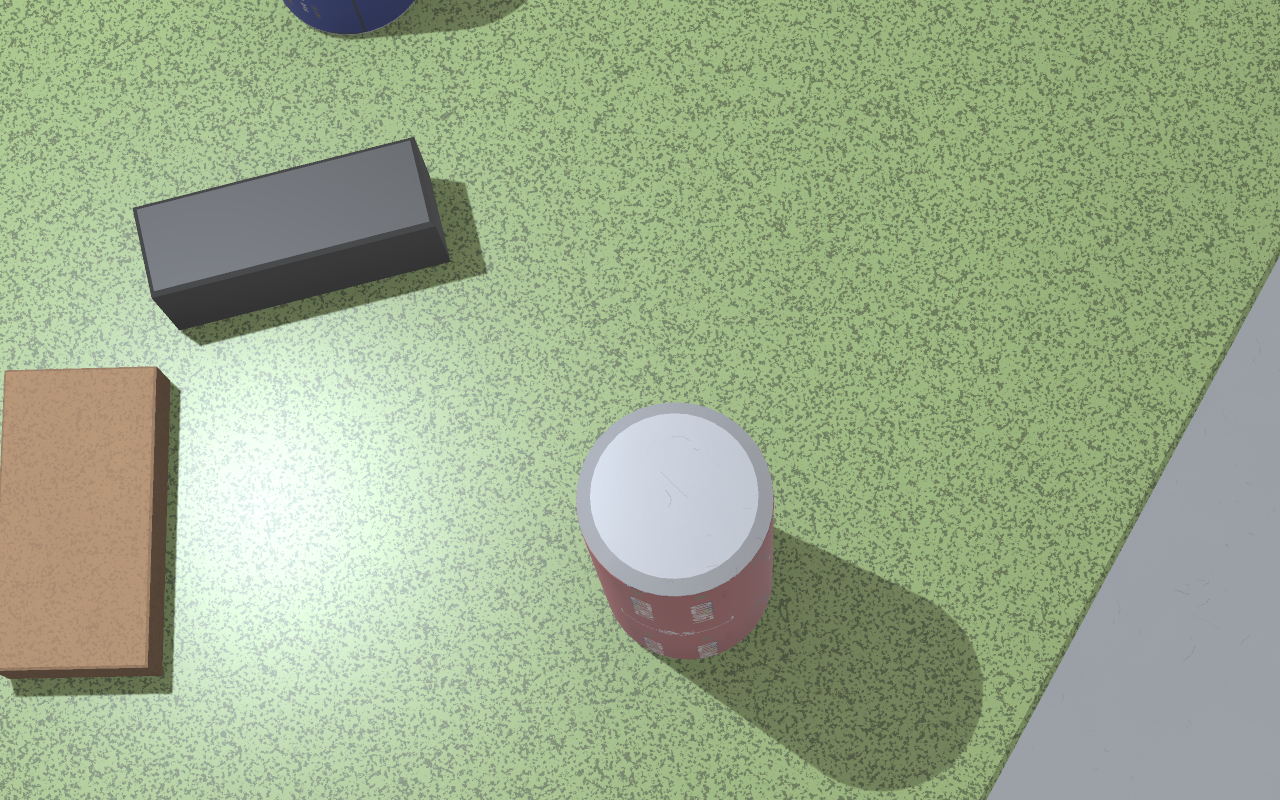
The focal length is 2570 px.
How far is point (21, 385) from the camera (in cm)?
81.7
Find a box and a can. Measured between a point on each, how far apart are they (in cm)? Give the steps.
Box: pixel (83, 522), depth ≈ 80.6 cm
Can: pixel (679, 528), depth ≈ 68.2 cm
Offset in the image plane ≈ 18.5 cm
Depth offset = 80.6 - 68.2 = 12.4 cm
Straight-line distance = √(offset in the image plane² + depth offset²) = √(18.5² + 12.4²) = 22.3 cm
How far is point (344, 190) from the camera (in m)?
0.805
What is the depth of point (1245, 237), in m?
0.832
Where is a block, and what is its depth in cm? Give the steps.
Pixel: (291, 234)
Edges: (146, 271), (434, 198)
Apparent span = √((434 - 146)² + (271 - 198)²) = 297 px
Physical span ≈ 9.3 cm
Depth = focal length · physical span / apparent span = 2570 · 9.3 / 297 = 80.5 cm
